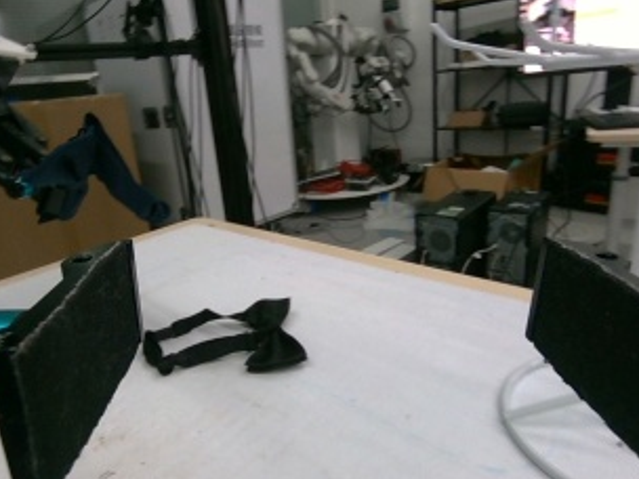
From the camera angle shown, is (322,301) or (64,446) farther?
(322,301)

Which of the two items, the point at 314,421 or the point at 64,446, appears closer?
the point at 64,446

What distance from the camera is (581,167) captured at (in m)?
2.502

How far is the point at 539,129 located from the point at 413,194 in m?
0.881

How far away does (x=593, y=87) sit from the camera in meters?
2.690

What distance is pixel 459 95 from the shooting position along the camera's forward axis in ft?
10.775

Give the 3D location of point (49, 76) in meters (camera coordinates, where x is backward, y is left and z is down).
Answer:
(-1.942, 1.199, -0.725)

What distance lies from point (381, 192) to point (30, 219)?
2.039 metres

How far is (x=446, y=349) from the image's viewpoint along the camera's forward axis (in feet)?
1.188

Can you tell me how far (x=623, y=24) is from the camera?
1412 mm

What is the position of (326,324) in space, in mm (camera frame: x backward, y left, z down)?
(-412, -6, 76)

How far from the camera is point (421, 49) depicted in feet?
10.864

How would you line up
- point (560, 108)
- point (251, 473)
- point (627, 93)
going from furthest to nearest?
1. point (560, 108)
2. point (627, 93)
3. point (251, 473)

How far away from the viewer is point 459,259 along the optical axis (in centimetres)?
166.9

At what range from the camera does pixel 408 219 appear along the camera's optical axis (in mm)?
2757

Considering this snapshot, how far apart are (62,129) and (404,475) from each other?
1.941 meters

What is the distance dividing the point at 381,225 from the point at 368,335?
2372mm

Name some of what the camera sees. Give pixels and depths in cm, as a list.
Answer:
- white table cover [387, 391]: 31.9 cm
- blue cloth [87, 167]: 28.2 cm
